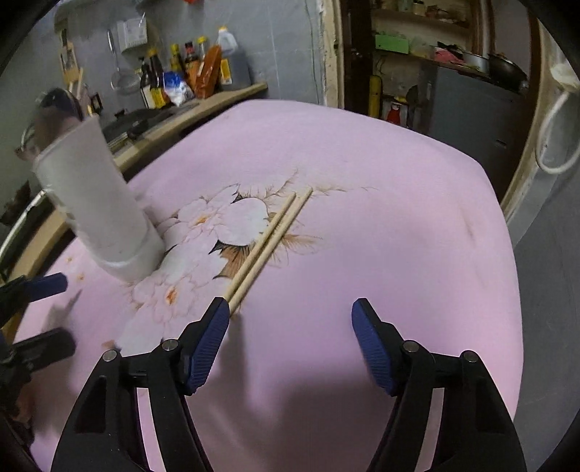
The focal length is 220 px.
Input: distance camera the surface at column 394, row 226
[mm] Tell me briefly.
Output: About 162 millimetres from the camera.
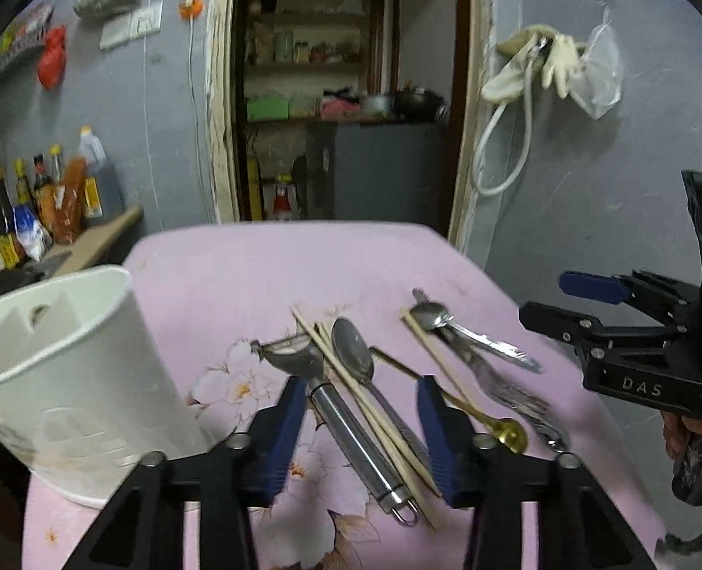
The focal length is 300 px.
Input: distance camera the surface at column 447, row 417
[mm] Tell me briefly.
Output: About 86 millimetres from the camera.
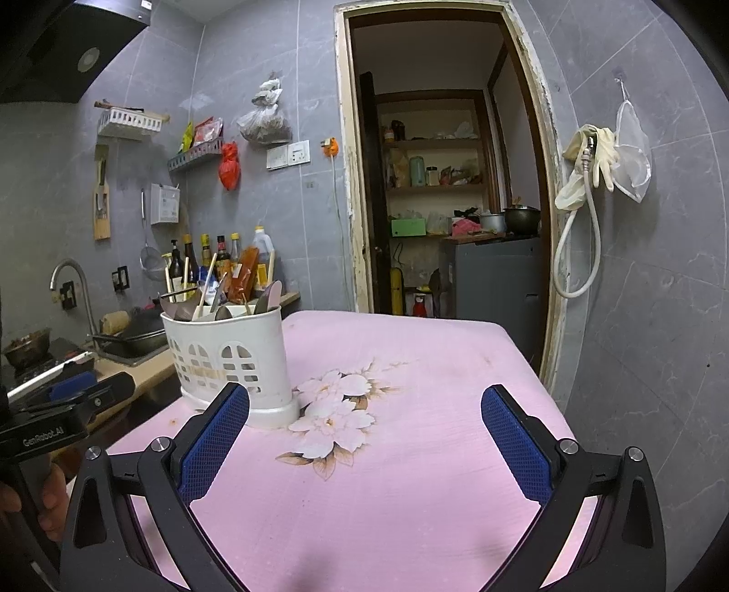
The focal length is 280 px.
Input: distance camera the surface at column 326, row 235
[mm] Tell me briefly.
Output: About 940 millimetres from the camera.
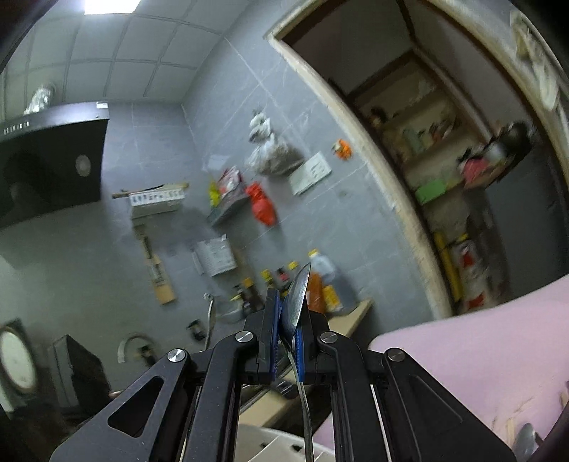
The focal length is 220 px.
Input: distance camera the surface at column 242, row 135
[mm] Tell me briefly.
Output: About 942 millimetres from the camera.
